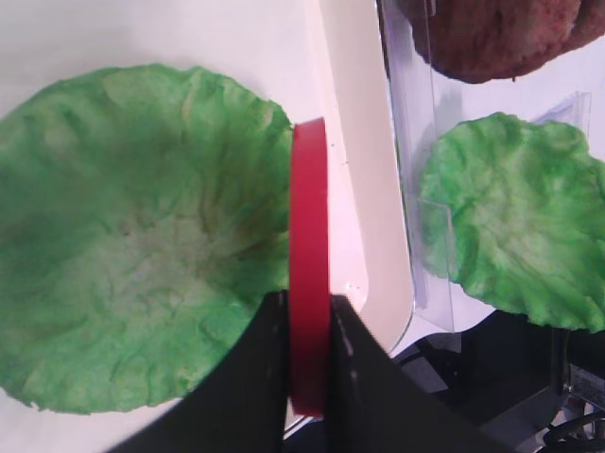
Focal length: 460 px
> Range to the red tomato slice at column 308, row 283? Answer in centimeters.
9.4 cm
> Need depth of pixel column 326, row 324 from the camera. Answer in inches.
3.7 in
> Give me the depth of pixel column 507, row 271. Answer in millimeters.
250 mm
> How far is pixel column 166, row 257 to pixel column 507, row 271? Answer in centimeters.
18.1 cm
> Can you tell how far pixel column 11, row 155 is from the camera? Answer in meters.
0.123 m
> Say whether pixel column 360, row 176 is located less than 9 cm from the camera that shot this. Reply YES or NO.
NO
